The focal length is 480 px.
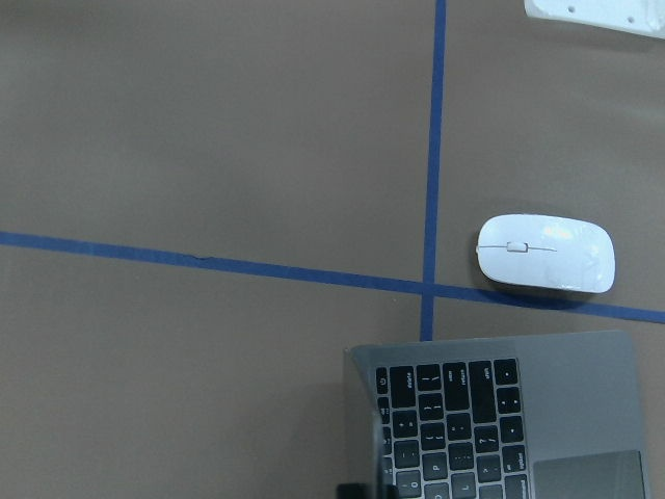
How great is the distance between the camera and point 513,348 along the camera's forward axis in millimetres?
326

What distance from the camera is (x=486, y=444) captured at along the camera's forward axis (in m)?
0.311

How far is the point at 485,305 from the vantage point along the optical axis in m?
0.401

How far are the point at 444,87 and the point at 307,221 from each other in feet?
0.604

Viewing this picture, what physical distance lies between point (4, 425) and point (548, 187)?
1.584 feet

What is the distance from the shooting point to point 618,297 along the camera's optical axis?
40.4 centimetres

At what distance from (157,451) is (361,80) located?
1.175ft

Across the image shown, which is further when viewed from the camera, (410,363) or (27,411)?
(27,411)

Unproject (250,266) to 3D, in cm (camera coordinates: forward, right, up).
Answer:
(39.5, -6.7, -1.2)

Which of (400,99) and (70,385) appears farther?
(400,99)

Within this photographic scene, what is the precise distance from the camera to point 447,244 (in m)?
0.413

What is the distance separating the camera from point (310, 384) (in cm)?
37.7

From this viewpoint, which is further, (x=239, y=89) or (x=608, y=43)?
(x=608, y=43)

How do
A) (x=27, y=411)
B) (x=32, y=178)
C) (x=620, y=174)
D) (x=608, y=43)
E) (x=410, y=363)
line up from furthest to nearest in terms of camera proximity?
(x=608, y=43)
(x=620, y=174)
(x=32, y=178)
(x=27, y=411)
(x=410, y=363)

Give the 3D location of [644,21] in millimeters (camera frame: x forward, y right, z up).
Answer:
(468, 305, 225)

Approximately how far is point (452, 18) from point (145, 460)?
1.561 feet

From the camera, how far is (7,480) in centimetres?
35.2

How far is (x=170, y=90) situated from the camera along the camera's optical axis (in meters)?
0.431

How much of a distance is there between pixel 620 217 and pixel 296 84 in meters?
0.313

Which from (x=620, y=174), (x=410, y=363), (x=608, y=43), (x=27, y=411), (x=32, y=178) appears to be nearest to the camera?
(x=410, y=363)

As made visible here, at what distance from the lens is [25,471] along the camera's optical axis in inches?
13.95

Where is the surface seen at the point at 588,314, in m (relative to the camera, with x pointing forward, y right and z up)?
(0.400, 0.212, -0.052)

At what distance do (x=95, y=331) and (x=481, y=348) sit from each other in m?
0.293
